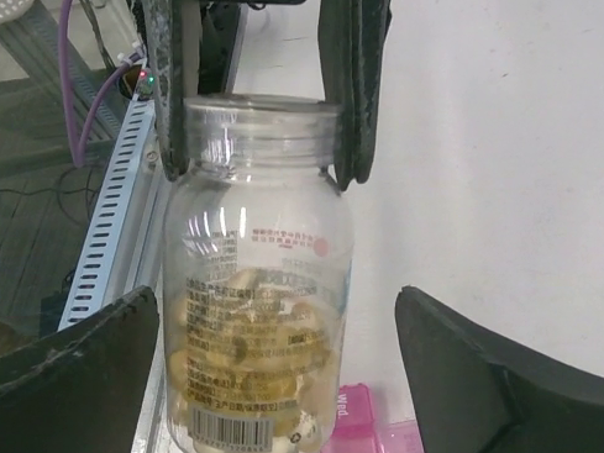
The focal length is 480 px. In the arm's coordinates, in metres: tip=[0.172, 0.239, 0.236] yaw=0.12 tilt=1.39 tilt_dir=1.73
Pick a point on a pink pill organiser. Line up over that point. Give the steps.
Pink pill organiser: pixel (361, 452)
Spot straight below the gripper: (277, 297)
Offset right in the image ≈ 0.008 m
Offset up in the image ≈ -0.026 m
Image right, in the arm's axes = (cos(yaw), sin(yaw)) = (cos(0.12), sin(0.12)) = (0.993, 0.120)
Image up, in the arm's axes = (-sin(yaw), cos(yaw)) = (-0.120, 0.993)
Move = offset right × image right + offset up × image up = 0.008 × (0.993, 0.120) + (-0.026) × (-0.120, 0.993) = (0.011, -0.025) m
New position = tip + move = (0.172, 0.239) + (0.011, -0.025) = (0.183, 0.214) m
Length of the move = √(0.011² + (-0.025)²) = 0.027 m
Lined up before the move (within 0.02 m)? 0.027 ≥ 0.02, so no
